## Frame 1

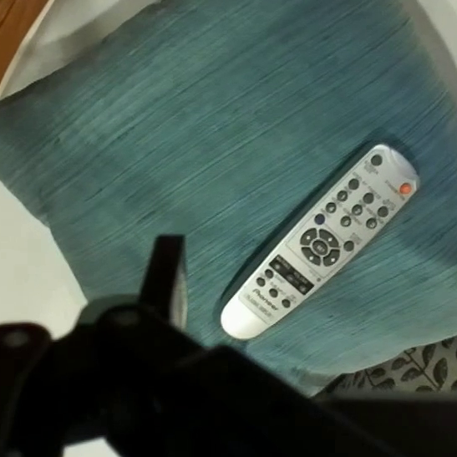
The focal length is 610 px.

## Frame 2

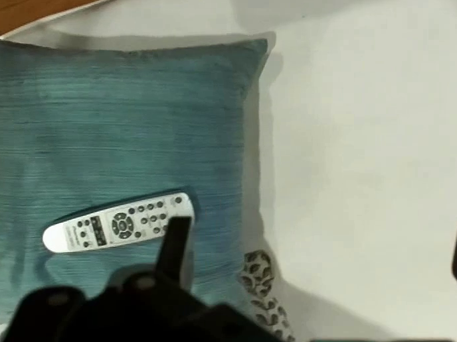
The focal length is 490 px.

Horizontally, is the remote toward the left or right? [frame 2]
left

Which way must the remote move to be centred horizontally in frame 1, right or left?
left

